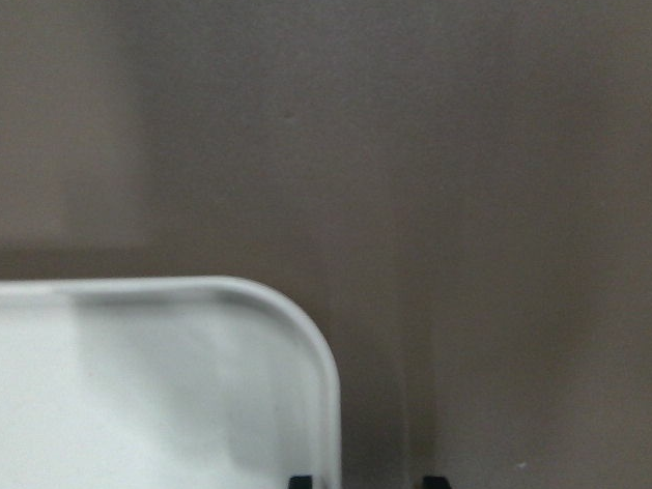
### Need to know the nearer one: the spot at pixel column 572, row 430 or the spot at pixel column 600, row 33. Format: JSON
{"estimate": "spot at pixel column 600, row 33"}

### Let me know the depth of the spot at pixel column 10, row 471. Use millimetres. Format: JSON
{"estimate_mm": 150}

### Distance of the spot at pixel column 8, row 97 from the lens? Use millimetres. Format: JSON
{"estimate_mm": 135}

### What distance separates the spot at pixel column 5, row 217 from the camera? Use millimetres. Format: JSON
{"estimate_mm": 140}

### does the spot at pixel column 67, row 239 sit further than 300 millimeters away from the lens
Format: JSON
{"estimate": false}

### what depth is the spot at pixel column 546, row 85 at
Use millimetres. Format: JSON
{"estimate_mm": 134}

### Measure the spot at pixel column 8, row 97 to the spot at pixel column 5, row 217, straight line. Use millimetres. Format: JSON
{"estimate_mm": 34}

